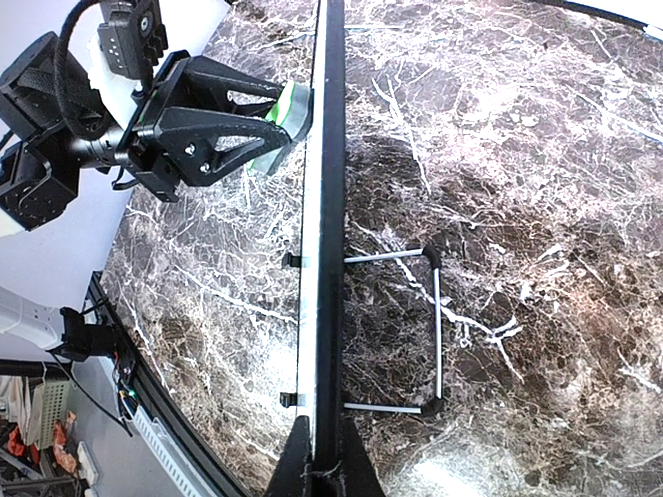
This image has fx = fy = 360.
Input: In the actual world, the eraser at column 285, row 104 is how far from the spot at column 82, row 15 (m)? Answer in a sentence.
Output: Taking depth into account, the eraser at column 285, row 104 and the spot at column 82, row 15 are 0.624 m apart.
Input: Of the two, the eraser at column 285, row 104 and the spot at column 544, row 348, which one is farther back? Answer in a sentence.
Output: Between the spot at column 544, row 348 and the eraser at column 285, row 104, the one that lies farther from the camera is the spot at column 544, row 348.
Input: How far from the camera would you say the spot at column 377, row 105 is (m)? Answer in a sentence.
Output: From the lens, the spot at column 377, row 105 is about 0.385 m away.
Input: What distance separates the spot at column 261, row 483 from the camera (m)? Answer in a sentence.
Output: The spot at column 261, row 483 sits 0.369 m from the camera.
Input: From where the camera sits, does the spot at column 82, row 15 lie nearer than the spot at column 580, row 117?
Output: no
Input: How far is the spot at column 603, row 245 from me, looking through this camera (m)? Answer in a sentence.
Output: The camera is separated from the spot at column 603, row 245 by 0.236 m.
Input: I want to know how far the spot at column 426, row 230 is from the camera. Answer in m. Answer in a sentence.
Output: The spot at column 426, row 230 lies at roughly 0.329 m from the camera.
